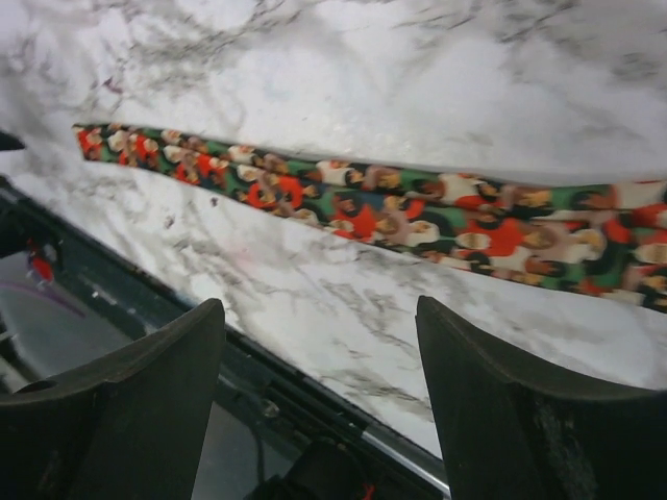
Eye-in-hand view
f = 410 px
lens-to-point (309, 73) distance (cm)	25.7
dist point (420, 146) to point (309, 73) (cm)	8.6
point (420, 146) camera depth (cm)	23.7
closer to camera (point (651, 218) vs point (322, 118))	point (651, 218)
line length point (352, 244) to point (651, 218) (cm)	17.3
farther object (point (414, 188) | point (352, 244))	point (352, 244)
